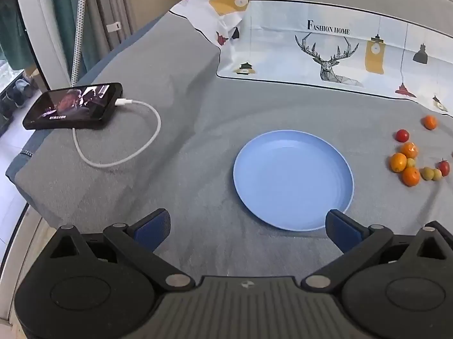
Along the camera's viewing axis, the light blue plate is 39.4 centimeters out.
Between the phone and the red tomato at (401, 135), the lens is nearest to the phone.
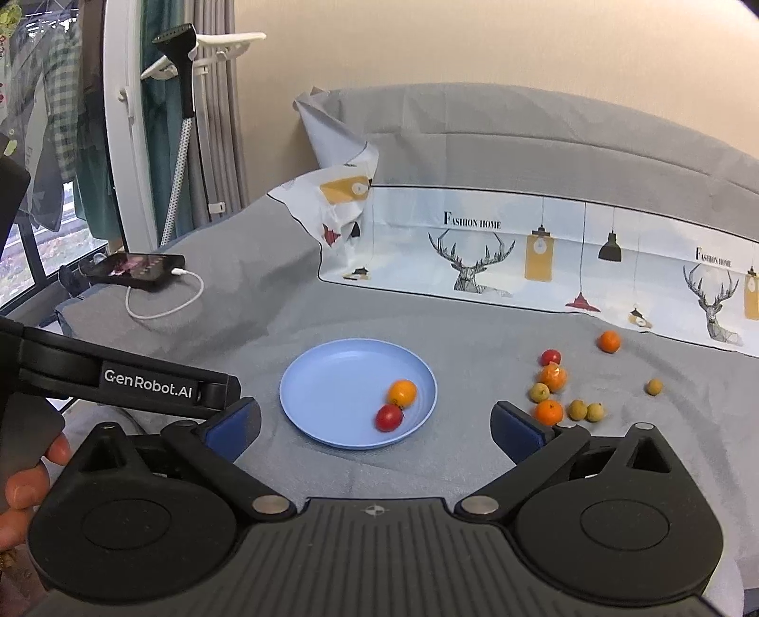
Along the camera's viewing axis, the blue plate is 45.8 centimeters out.
